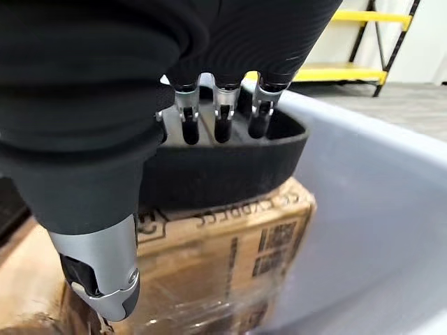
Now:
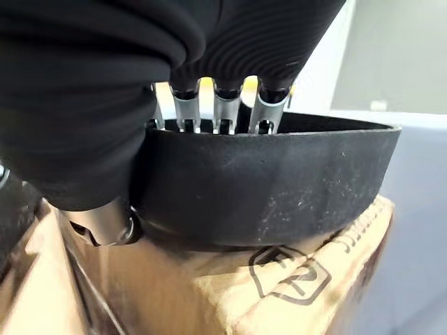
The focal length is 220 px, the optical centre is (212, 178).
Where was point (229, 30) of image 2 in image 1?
on the gripper
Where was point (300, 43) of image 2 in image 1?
on the gripper
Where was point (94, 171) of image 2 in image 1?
on the gripper
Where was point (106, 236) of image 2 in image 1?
on the gripper
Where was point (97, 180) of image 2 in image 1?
on the gripper
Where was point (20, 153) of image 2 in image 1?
on the gripper
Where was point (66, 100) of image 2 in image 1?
on the gripper
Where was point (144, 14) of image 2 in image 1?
on the gripper
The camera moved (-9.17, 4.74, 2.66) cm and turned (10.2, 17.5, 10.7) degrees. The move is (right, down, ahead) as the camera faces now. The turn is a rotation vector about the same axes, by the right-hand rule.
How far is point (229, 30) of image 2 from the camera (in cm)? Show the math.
Match in image 1: it moves with the camera, so can't triangulate
Estimated depth ≈ 6.4 cm
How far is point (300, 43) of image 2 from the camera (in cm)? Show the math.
Match in image 1: it moves with the camera, so can't triangulate
Estimated depth ≈ 7.0 cm
